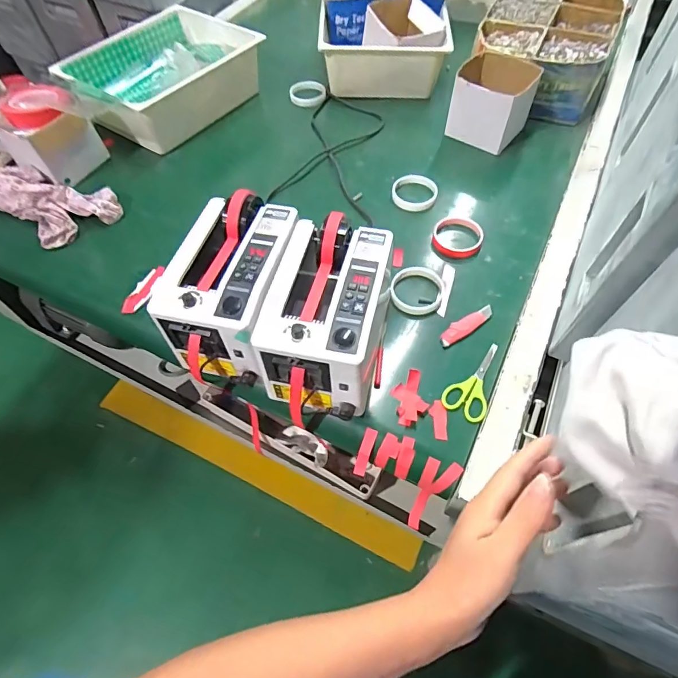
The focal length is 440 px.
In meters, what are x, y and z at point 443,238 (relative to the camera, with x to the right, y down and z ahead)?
(0.181, -0.174, 0.755)

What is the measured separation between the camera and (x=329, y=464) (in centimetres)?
87.6

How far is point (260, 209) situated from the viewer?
61.2 cm

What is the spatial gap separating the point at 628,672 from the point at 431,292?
999mm

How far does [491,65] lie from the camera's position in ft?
2.962

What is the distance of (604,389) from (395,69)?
3.178ft

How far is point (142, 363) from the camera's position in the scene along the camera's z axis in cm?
102.1

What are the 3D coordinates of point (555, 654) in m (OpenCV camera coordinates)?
(0.509, 0.743, 1.027)

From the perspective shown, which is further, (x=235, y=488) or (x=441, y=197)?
(x=235, y=488)

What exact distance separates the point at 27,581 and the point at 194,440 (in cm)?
53.5

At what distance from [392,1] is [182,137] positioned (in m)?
0.561

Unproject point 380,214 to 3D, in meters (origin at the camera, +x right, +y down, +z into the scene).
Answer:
(0.078, -0.231, 0.807)

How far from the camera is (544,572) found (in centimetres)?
41.8

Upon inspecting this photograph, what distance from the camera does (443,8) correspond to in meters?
1.004

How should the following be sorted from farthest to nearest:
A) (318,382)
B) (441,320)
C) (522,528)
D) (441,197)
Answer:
1. (441,197)
2. (441,320)
3. (318,382)
4. (522,528)

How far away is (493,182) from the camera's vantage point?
33.35 inches

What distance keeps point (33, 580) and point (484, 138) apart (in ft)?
5.088

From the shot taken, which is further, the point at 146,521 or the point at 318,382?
the point at 146,521

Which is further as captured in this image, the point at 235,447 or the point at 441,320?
the point at 235,447

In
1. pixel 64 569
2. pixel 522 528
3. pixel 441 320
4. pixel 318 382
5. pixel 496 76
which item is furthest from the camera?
pixel 64 569

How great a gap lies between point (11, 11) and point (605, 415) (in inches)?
98.91

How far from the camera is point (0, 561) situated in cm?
114.6

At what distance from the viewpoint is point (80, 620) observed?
121.4cm
